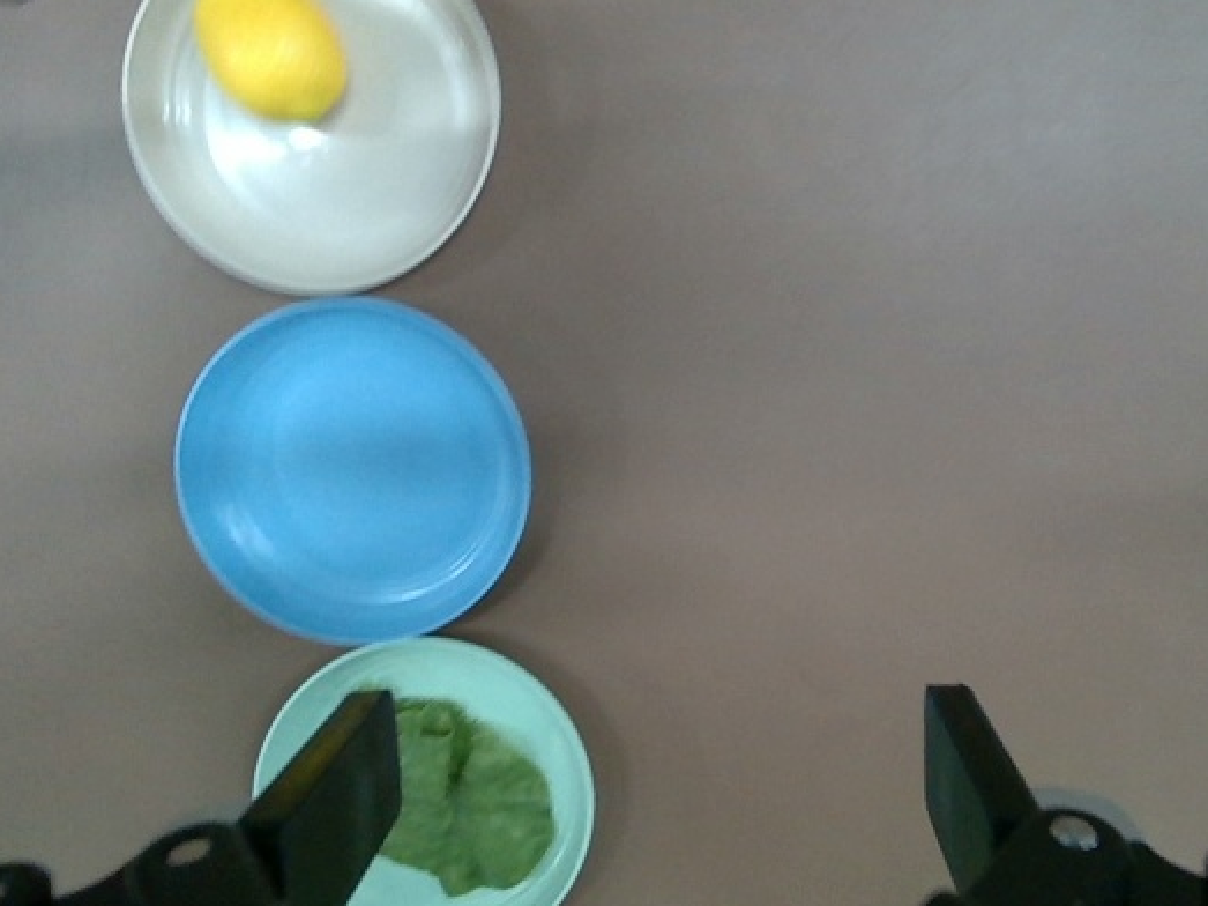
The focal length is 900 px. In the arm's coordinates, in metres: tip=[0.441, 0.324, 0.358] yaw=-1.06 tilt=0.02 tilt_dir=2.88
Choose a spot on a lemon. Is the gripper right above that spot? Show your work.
Lemon: at (266, 38)
Where the gripper would land: (704, 399)
Gap right in the picture ≈ -0.206 m
Gap up in the picture ≈ 0.188 m
Picture right, in the arm's axes = (cos(yaw), sin(yaw)) = (cos(-1.06), sin(-1.06)) = (0.489, -0.872)
Picture up, in the arm's axes = (-sin(yaw), cos(yaw)) = (0.872, 0.489)
Move = gap right × picture right + gap up × picture up = -0.206 × (0.489, -0.872) + 0.188 × (0.872, 0.489) = (0.063, 0.272) m
Goal = tip + move = (0.441, 0.324) + (0.063, 0.272) = (0.504, 0.596) m
Distance to move = √(0.063² + 0.272²) = 0.279 m
Lined up (within 0.02 m)? 0.279 ≥ 0.02, so no
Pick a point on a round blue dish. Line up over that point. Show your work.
Round blue dish: at (354, 458)
Where the gripper would land: (704, 399)
Gap right in the picture ≈ -0.198 m
Gap up in the picture ≈ -0.030 m
Picture right, in the arm's axes = (cos(yaw), sin(yaw)) = (cos(-1.06), sin(-1.06)) = (0.489, -0.872)
Picture up, in the arm's axes = (-sin(yaw), cos(yaw)) = (0.872, 0.489)
Move = gap right × picture right + gap up × picture up = -0.198 × (0.489, -0.872) + (-0.030) × (0.872, 0.489) = (-0.123, 0.158) m
Goal = tip + move = (0.441, 0.324) + (-0.123, 0.158) = (0.318, 0.482) m
Distance to move = √((-0.123)² + 0.158²) = 0.200 m
Already lined up (within 0.02 m)? 0.200 ≥ 0.02, so no
